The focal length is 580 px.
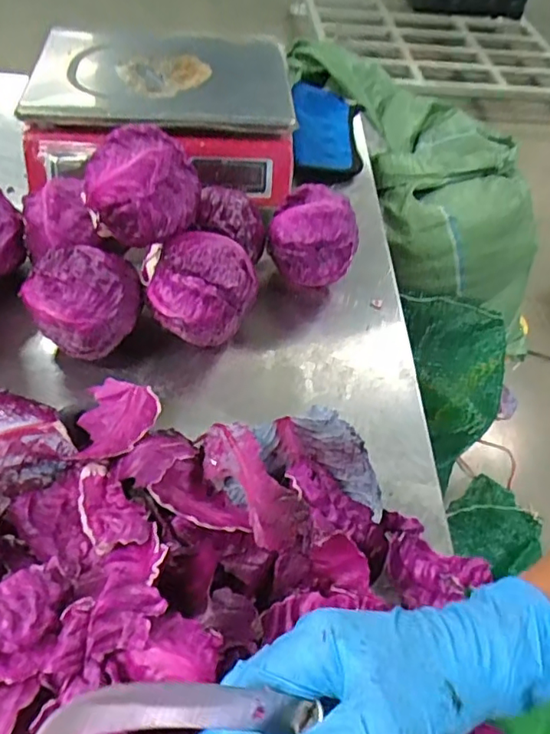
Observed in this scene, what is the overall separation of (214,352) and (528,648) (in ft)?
1.209

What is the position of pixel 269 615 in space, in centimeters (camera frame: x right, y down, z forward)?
(-0.4, 16.1, 37.4)

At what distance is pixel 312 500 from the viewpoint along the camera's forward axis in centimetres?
42.6

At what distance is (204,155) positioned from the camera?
63.2 centimetres

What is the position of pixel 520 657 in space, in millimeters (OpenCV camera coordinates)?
(101, 120, 238)

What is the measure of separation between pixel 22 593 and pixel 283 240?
15.09 inches

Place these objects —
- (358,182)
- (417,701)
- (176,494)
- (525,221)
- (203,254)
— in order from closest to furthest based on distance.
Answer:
(417,701) → (176,494) → (203,254) → (358,182) → (525,221)

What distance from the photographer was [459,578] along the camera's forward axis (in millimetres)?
425

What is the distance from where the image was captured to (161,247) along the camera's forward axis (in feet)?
1.653

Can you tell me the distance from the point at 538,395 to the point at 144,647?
145.5 cm

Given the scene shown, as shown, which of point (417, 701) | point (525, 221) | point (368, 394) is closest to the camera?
point (417, 701)

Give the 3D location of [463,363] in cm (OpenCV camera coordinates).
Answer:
(34.1, -0.6, 104.4)

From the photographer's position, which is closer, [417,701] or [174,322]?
[417,701]

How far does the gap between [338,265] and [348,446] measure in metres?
0.205

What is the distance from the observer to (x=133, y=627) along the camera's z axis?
12.53 inches

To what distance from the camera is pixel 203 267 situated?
18.89 inches

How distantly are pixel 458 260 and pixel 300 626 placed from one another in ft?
2.586

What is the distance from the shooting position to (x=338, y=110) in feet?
2.696

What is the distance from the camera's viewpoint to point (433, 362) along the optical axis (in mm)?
997

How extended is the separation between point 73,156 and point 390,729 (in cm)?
59.1

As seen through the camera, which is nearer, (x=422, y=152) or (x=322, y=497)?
(x=322, y=497)

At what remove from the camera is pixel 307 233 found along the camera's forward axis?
1.807ft
